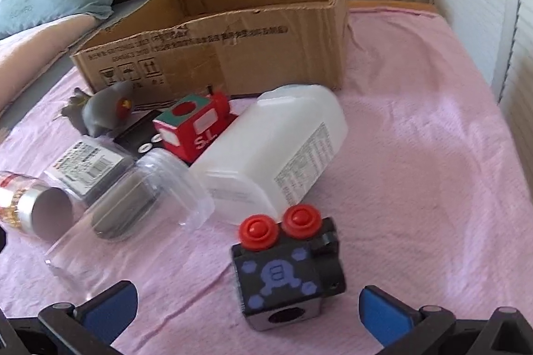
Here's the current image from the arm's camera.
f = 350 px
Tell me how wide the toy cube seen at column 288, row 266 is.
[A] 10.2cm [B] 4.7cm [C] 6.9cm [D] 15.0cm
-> [B]
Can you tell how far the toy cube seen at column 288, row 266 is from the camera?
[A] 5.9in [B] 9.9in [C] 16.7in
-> [A]
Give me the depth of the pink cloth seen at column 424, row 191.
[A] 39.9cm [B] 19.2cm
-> [B]
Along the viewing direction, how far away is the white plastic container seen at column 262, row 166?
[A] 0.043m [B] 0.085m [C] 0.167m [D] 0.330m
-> [C]
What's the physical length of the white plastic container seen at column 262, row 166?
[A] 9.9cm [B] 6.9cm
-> [A]
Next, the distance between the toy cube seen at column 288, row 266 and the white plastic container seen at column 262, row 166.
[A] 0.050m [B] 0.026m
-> [A]
